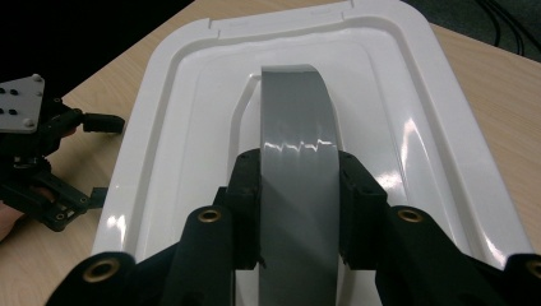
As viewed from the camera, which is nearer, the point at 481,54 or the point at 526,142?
the point at 526,142

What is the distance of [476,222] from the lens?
0.303ft

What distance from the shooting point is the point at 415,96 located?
0.140 meters

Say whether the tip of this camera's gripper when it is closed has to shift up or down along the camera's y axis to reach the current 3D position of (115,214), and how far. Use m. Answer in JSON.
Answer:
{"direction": "down", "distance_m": 0.019}

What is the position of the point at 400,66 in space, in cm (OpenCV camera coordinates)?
(7.3, -4.8, 15.5)

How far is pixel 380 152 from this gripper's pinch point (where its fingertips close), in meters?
0.041

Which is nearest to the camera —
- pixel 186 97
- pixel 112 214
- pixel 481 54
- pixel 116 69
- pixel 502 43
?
pixel 112 214

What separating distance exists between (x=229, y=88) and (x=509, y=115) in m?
0.286

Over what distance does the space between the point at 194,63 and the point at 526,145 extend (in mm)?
303

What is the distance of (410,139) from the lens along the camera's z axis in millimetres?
123

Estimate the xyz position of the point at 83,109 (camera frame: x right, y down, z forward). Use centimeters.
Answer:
(-24.7, -5.8, 36.5)

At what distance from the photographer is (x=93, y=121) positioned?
30.5cm

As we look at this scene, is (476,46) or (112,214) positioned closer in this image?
(112,214)

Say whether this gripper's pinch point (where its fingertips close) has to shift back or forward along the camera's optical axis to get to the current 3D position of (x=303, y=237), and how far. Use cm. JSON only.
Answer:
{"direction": "back", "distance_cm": 4.0}

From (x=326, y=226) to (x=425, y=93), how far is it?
0.319 ft

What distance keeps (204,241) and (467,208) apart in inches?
3.56

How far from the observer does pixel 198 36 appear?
18.2 cm

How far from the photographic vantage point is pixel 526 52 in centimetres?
107.5

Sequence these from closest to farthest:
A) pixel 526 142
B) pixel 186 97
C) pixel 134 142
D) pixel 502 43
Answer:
pixel 134 142 → pixel 186 97 → pixel 526 142 → pixel 502 43

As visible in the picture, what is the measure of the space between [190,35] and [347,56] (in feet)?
0.339

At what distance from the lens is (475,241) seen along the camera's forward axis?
0.091 meters

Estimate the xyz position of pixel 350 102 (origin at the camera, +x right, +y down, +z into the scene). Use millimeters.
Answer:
(42, -26, 145)

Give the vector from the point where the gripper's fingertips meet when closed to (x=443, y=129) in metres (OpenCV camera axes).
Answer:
(0.064, -0.016, 0.003)

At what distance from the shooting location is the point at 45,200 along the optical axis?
0.751 feet

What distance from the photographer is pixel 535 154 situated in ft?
0.828

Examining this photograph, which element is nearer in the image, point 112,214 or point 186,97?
point 112,214
